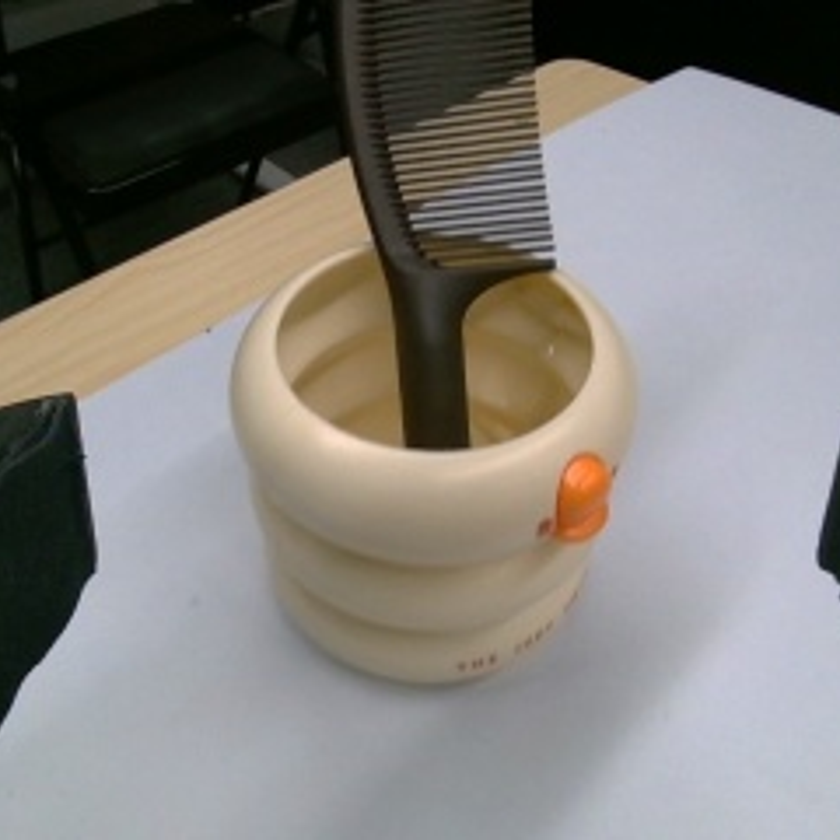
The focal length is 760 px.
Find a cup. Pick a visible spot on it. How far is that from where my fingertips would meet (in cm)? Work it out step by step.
Where the fingertips would meet: pixel (470, 433), depth: about 11.2 cm
Cup: pixel (432, 509), depth: about 16.1 cm
Forward = object depth - fingertip depth = 16.1 - 11.2 = 4.9 cm
Right of the fingertips: about -0.4 cm
Down from the fingertips: about 1.7 cm
Straight-line distance = sqrt(forward^2 + right^2 + down^2) = sqrt(4.9^2 + (-0.4)^2 + 1.7^2) = 5.2 cm
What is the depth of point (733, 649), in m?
0.23
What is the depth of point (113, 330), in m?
0.37
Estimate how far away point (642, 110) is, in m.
0.47
